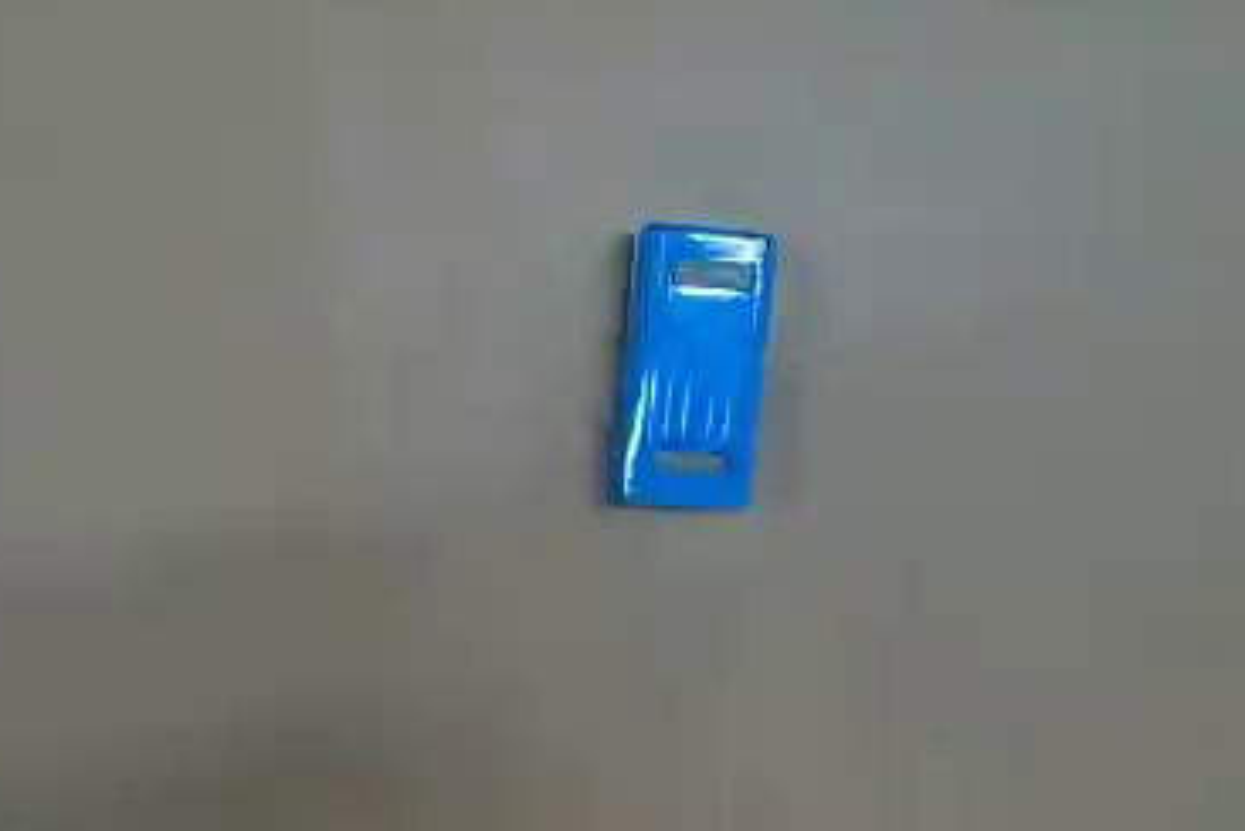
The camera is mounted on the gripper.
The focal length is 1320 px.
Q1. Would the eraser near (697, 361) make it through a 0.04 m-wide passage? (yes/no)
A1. No.

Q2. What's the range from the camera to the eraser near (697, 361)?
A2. I'd say 509 mm.

